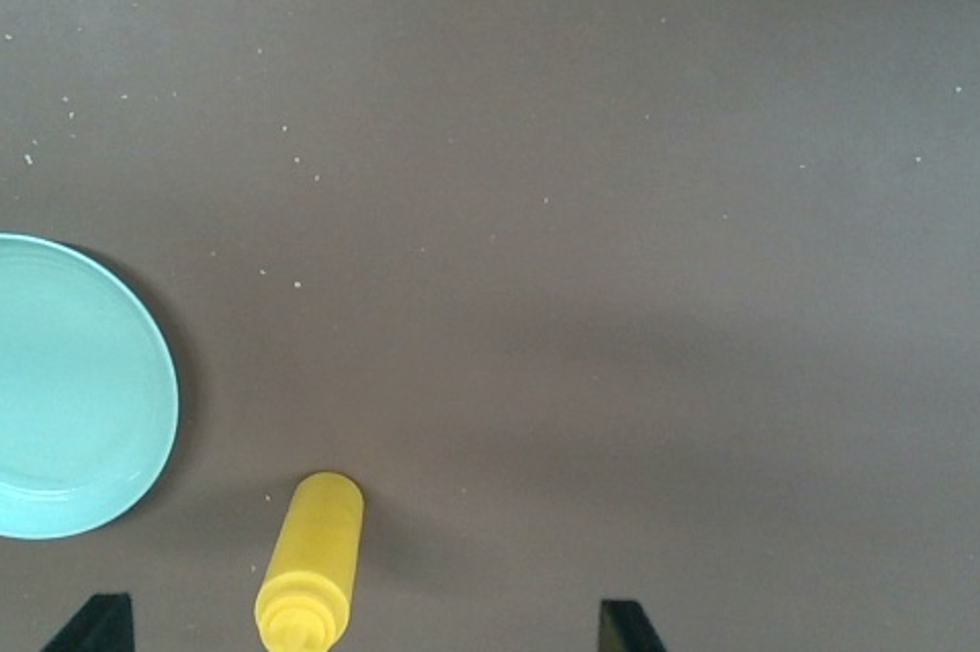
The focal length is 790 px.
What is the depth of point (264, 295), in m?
0.502
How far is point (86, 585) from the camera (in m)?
0.547
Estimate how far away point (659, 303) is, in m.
0.508
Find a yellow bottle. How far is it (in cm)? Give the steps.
Pixel: (305, 599)
Opposite edges: (258, 595), (347, 626)
Apparent span = sqrt((347 - 258)**2 + (626 - 595)**2) = 94 px
Physical span ~ 5.0 cm
Depth = focal length * physical span / apparent span = 790 * 5.0 / 94 = 42.0 cm
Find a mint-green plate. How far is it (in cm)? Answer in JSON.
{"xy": [19, 397], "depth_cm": 51.0}
